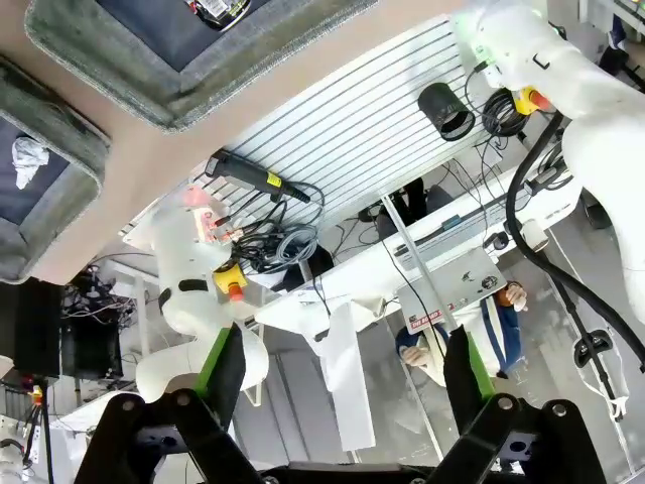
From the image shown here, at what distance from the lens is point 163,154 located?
1.383 feet

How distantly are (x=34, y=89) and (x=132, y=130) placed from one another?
135 millimetres

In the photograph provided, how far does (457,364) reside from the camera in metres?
0.12

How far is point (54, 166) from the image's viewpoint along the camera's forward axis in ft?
1.20

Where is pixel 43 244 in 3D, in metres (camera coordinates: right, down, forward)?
(-0.419, -0.004, 0.425)

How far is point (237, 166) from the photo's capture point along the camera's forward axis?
507 millimetres

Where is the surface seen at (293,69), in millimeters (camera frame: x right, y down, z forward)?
(-39, -202, 382)

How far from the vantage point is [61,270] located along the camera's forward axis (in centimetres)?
49.5

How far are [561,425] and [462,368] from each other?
4.4 cm

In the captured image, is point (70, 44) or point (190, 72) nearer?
point (70, 44)

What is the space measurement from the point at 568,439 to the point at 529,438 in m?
0.01

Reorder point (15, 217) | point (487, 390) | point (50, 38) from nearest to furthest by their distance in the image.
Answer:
1. point (487, 390)
2. point (50, 38)
3. point (15, 217)

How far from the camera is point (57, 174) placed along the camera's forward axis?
0.37m

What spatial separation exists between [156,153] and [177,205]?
0.15 m

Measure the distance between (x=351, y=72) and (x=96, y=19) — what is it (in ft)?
1.10

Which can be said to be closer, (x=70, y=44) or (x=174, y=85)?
(x=70, y=44)

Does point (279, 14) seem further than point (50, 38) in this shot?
Yes

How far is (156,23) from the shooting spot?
297mm

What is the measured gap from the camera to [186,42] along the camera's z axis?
1.077 feet

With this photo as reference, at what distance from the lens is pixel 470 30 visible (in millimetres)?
442

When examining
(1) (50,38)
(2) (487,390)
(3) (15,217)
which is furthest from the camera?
(3) (15,217)

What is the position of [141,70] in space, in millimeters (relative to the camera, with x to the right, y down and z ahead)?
(-202, -192, 330)

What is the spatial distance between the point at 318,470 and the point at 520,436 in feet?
0.18
